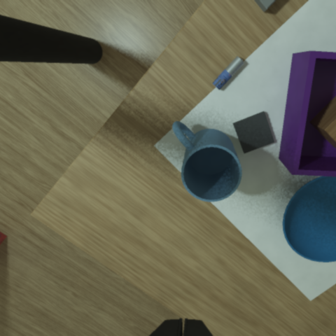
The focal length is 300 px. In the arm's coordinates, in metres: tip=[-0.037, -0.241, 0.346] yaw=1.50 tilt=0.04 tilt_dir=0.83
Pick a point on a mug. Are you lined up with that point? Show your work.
Mug: at (208, 164)
Going straight down, the gripper lands at: (198, 129)
Error right in the picture ≈ 0.016 m
Error up in the picture ≈ -0.054 m
Picture right, in the arm's axes = (cos(yaw), sin(yaw)) = (cos(1.50), sin(1.50)) = (0.071, 0.997)
Picture up, in the arm's axes = (-sin(yaw), cos(yaw)) = (-0.997, 0.071)
Move = error right * picture right + error up * picture up = 0.016 * (0.071, 0.997) + (-0.054) * (-0.997, 0.071) = (0.055, 0.012) m
Target = tip + move = (-0.037, -0.241) + (0.055, 0.012) = (0.018, -0.229) m
Distance to move = sqrt(0.055^2 + 0.012^2) = 0.056 m
Lined up (within 0.02 m)? 0.056 >= 0.02, so no
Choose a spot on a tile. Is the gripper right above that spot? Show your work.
Tile: at (253, 132)
Going straight down, the gripper lands at: (198, 129)
Error right in the picture ≈ 0.083 m
Error up in the picture ≈ -0.004 m
Picture right, in the arm's axes = (cos(yaw), sin(yaw)) = (cos(1.50), sin(1.50)) = (0.071, 0.997)
Picture up, in the arm's axes = (-sin(yaw), cos(yaw)) = (-0.997, 0.071)
Move = error right * picture right + error up * picture up = 0.083 * (0.071, 0.997) + (-0.004) * (-0.997, 0.071) = (0.010, 0.082) m
Target = tip + move = (-0.037, -0.241) + (0.010, 0.082) = (-0.027, -0.159) m
Distance to move = sqrt(0.010^2 + 0.082^2) = 0.083 m
Lined up (within 0.02 m)? 0.083 >= 0.02, so no
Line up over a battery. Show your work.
Battery: at (228, 73)
Going straight down, the gripper lands at: (198, 129)
Error right in the picture ≈ 0.043 m
Error up in the picture ≈ 0.080 m
Picture right, in the arm's axes = (cos(yaw), sin(yaw)) = (cos(1.50), sin(1.50)) = (0.071, 0.997)
Picture up, in the arm's axes = (-sin(yaw), cos(yaw)) = (-0.997, 0.071)
Move = error right * picture right + error up * picture up = 0.043 * (0.071, 0.997) + 0.080 * (-0.997, 0.071) = (-0.077, 0.049) m
Target = tip + move = (-0.037, -0.241) + (-0.077, 0.049) = (-0.114, -0.192) m
Distance to move = sqrt((-0.077)^2 + 0.049^2) = 0.091 m
Lined up to begin with (within 0.02 m)? 0.091 >= 0.02, so no
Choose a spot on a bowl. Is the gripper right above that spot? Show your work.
Bowl: at (332, 218)
Going straight down, the gripper lands at: (198, 129)
Error right in the picture ≈ 0.222 m
Error up in the picture ≈ -0.153 m
Picture right, in the arm's axes = (cos(yaw), sin(yaw)) = (cos(1.50), sin(1.50)) = (0.071, 0.997)
Picture up, in the arm's axes = (-sin(yaw), cos(yaw)) = (-0.997, 0.071)
Move = error right * picture right + error up * picture up = 0.222 * (0.071, 0.997) + (-0.153) * (-0.997, 0.071) = (0.168, 0.210) m
Target = tip + move = (-0.037, -0.241) + (0.168, 0.210) = (0.131, -0.031) m
Distance to move = sqrt(0.168^2 + 0.210^2) = 0.269 m
Lined up (within 0.02 m)? 0.269 >= 0.02, so no
